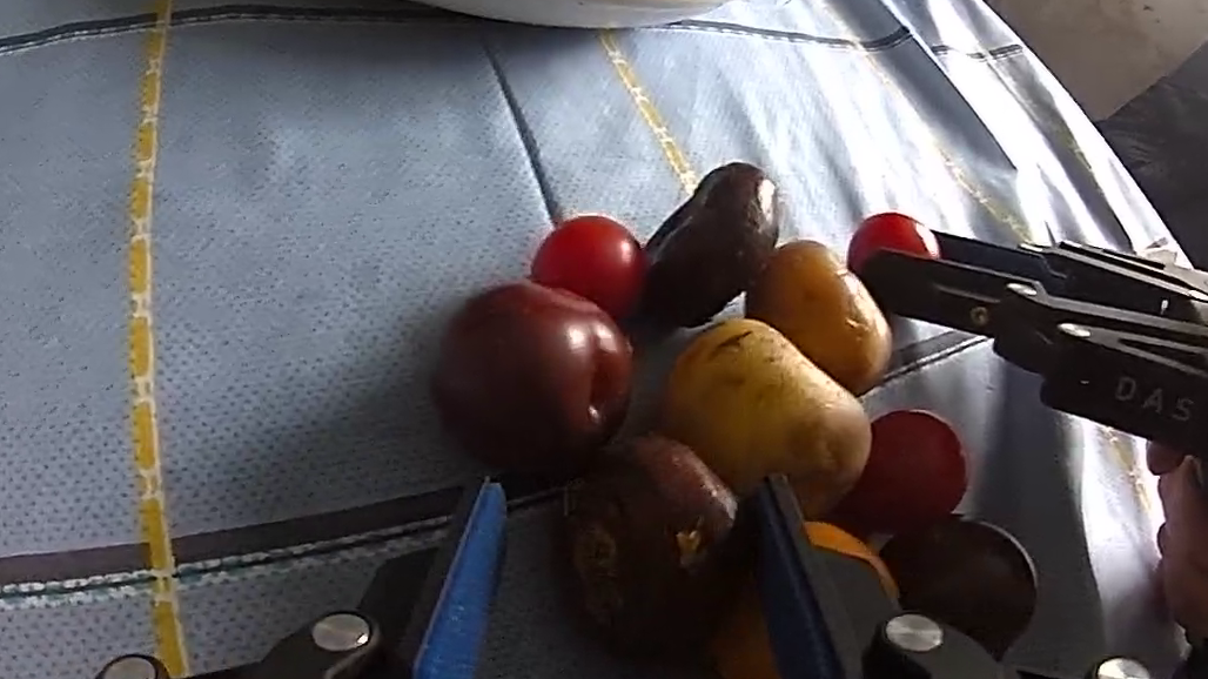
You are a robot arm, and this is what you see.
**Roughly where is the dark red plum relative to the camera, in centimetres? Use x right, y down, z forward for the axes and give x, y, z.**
(-1.6, 1.0, 12.7)

